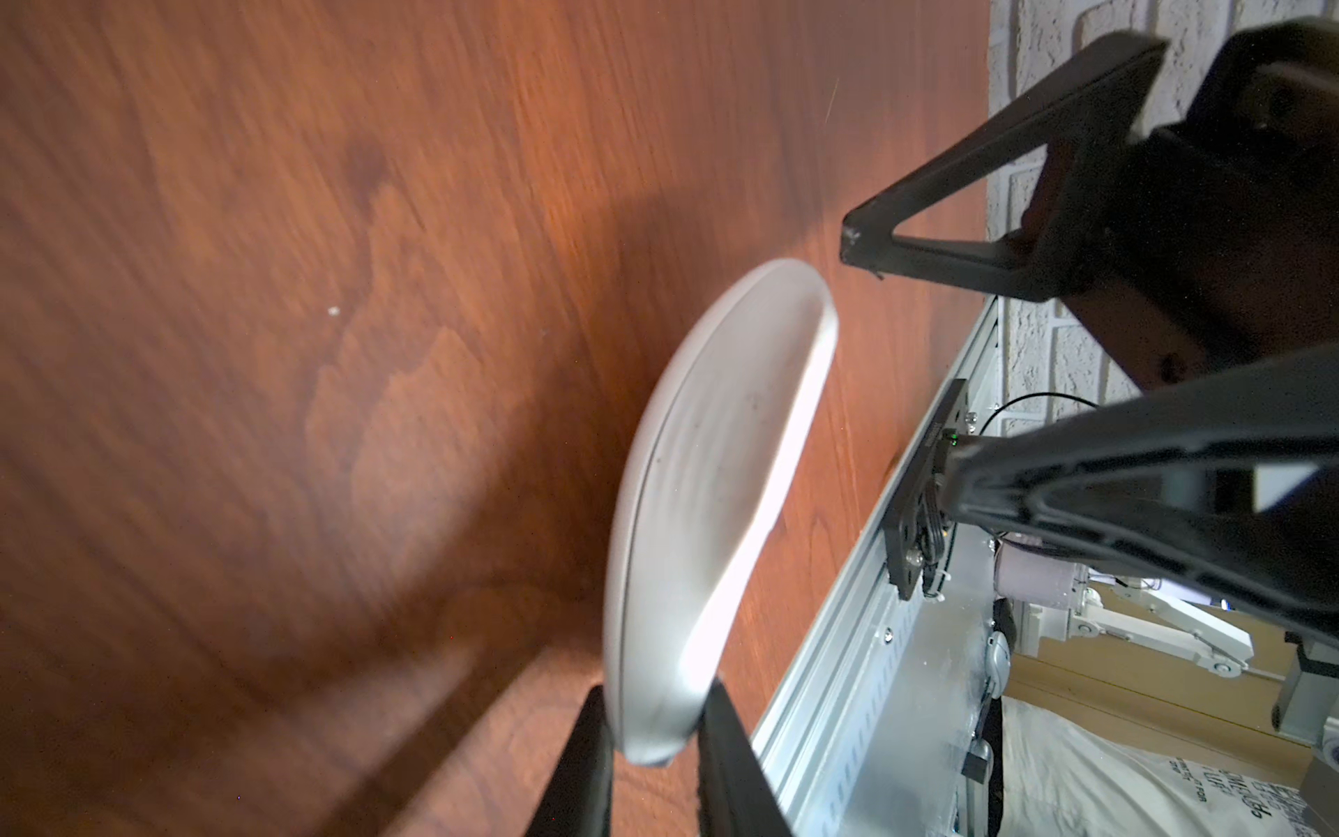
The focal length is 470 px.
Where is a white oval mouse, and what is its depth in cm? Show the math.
Location: (718, 515)
Edge pixels: (622, 476), (769, 532)
Apparent size = sqrt((769 - 622)^2 + (532 - 476)^2) = 157 px
Physical size: about 3.0 cm
Depth = focal length * physical size / apparent size = 470 * 3.0 / 157 = 9.0 cm
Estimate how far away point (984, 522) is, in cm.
10.1
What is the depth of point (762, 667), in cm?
18.9
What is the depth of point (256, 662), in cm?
7.0
